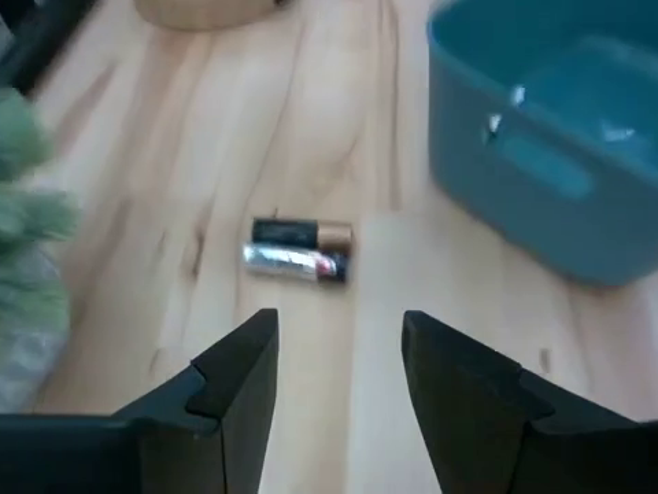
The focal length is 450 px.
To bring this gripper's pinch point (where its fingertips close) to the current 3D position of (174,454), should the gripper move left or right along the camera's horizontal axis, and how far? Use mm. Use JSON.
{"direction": "left", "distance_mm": 18}

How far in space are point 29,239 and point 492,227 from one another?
0.200 m

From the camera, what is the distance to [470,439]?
0.235 feet

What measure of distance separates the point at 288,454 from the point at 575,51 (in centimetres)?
29.9

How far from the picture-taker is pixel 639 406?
0.594 ft

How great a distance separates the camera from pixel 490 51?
24.2cm

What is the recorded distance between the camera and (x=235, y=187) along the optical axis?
24.2cm

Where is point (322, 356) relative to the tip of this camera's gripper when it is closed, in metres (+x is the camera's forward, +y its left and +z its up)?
(0.081, 0.006, -0.027)

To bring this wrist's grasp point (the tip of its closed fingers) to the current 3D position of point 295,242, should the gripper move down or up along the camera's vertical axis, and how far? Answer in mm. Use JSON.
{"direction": "up", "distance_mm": 22}

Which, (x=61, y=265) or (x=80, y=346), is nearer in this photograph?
(x=80, y=346)

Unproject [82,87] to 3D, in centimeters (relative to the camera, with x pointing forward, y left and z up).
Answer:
(28.9, 16.7, 10.8)

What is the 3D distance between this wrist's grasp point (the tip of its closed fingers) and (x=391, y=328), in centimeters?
9.3

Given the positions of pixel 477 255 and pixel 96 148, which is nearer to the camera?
pixel 477 255

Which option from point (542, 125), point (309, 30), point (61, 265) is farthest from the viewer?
point (309, 30)

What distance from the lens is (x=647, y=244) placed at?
0.167 metres

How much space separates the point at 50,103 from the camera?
28.0 cm

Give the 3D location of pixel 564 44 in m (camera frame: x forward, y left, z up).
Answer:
(0.292, -0.149, 0.129)

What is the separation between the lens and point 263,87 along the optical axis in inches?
11.40

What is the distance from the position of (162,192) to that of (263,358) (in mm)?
185

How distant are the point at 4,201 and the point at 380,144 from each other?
0.635ft

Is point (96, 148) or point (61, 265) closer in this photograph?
point (61, 265)

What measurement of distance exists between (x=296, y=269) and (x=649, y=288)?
6.35 inches

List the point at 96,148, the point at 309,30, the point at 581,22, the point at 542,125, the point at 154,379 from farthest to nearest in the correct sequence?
the point at 309,30, the point at 581,22, the point at 96,148, the point at 154,379, the point at 542,125

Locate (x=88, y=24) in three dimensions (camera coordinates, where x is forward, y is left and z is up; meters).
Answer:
(0.330, 0.186, 0.172)

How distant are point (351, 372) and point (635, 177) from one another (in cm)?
12.2

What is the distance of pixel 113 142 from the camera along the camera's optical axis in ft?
0.856

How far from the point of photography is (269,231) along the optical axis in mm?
211
